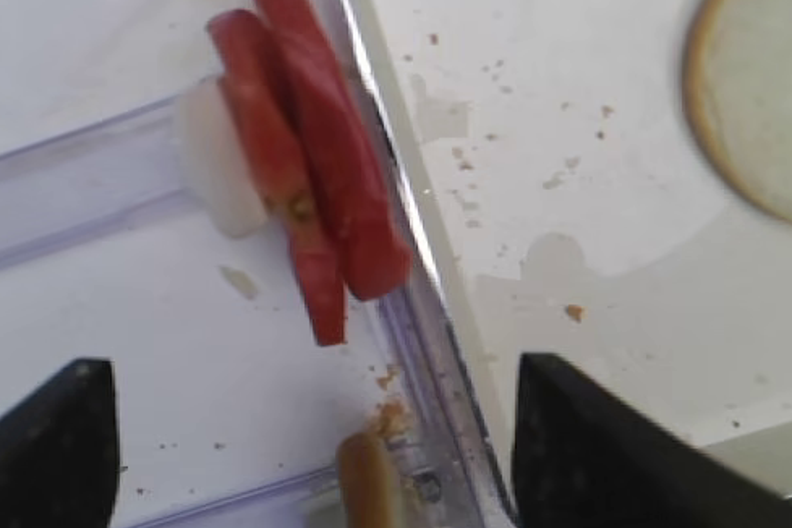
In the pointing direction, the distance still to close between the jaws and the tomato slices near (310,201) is 84 mm.
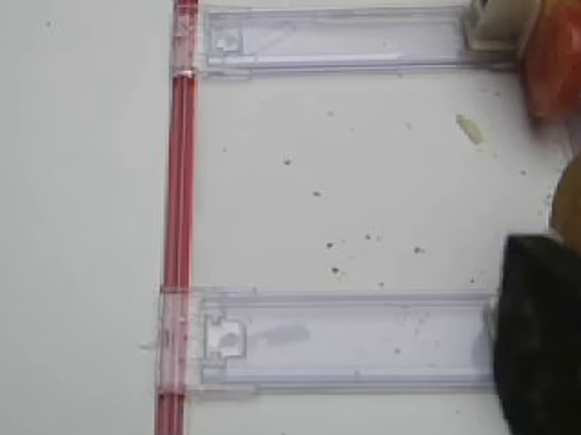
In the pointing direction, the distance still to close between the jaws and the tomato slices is 229 mm.
